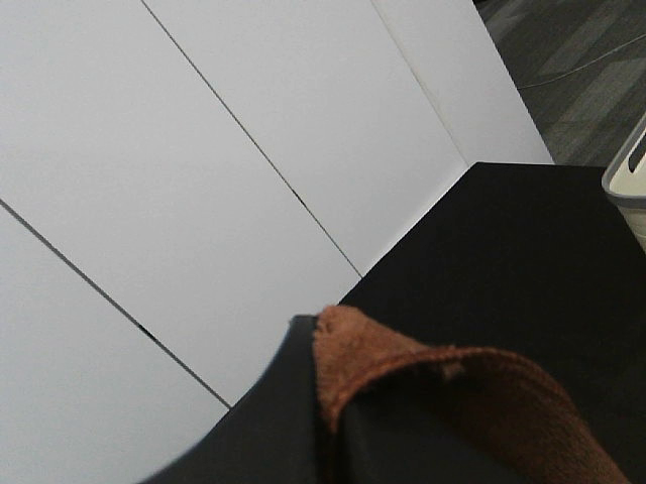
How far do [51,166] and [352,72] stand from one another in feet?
1.874

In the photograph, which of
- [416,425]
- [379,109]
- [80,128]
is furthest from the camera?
[379,109]

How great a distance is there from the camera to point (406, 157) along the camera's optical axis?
42.80 inches

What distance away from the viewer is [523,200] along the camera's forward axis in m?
0.981

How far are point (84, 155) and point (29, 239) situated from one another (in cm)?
14.4

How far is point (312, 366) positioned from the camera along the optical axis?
0.092m

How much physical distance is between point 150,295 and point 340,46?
58.5cm

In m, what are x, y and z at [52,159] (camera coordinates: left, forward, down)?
(0.391, 0.733, -0.088)

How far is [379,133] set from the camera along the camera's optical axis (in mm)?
1043

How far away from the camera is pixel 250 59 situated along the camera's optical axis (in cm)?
88.2

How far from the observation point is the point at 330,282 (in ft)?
3.258

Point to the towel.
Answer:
(454, 383)

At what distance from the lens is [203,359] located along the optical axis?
0.874m

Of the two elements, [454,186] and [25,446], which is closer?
[25,446]

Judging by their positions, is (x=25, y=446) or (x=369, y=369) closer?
(x=369, y=369)

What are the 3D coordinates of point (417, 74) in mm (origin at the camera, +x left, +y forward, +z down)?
(-210, 1089, -318)

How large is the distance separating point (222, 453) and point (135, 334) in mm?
821

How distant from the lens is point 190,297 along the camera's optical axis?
2.801 feet
